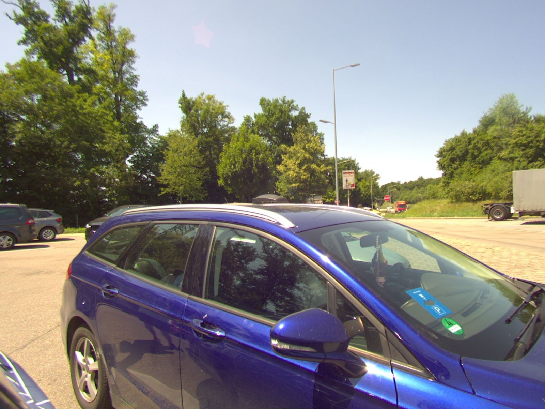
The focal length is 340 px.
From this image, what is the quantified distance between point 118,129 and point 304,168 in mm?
19102

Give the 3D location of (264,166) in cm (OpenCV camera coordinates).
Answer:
(-81, -384, 3527)

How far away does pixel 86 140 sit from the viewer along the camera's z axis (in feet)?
89.3

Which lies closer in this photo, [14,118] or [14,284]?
[14,284]

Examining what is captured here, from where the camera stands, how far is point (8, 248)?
13091mm

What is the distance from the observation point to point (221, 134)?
5107cm

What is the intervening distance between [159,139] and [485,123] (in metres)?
45.0

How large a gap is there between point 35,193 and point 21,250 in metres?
13.6

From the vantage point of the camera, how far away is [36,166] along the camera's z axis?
86.3 ft

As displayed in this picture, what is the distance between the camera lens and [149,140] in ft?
142

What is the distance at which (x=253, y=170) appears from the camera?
34329mm

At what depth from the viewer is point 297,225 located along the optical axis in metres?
2.50

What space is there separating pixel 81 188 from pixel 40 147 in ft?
14.0

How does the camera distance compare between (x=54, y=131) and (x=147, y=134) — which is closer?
(x=54, y=131)

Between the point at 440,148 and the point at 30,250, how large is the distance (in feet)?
163

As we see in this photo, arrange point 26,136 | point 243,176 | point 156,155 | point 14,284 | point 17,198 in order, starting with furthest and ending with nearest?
point 156,155, point 243,176, point 17,198, point 26,136, point 14,284

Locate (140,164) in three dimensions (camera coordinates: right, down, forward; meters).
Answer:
(-16.00, -4.75, 41.82)

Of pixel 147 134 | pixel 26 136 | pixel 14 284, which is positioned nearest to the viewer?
pixel 14 284

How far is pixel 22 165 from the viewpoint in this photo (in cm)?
2448

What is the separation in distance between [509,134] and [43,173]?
171 ft

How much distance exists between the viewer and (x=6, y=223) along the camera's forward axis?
516 inches

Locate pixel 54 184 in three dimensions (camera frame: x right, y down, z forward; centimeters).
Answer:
(-1582, -140, 2529)
